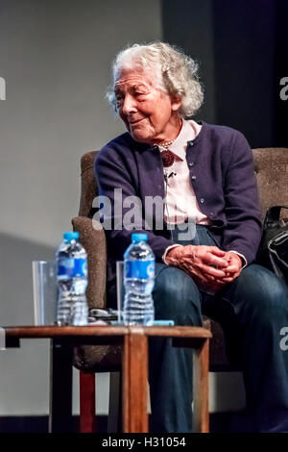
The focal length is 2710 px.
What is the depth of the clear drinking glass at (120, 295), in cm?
704.7
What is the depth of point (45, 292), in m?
7.026
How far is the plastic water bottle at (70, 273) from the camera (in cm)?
700.3
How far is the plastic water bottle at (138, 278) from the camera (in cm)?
702.6
